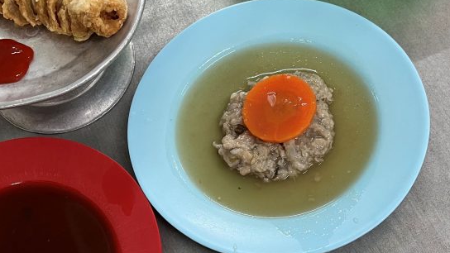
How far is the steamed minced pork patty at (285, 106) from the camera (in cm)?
45.2
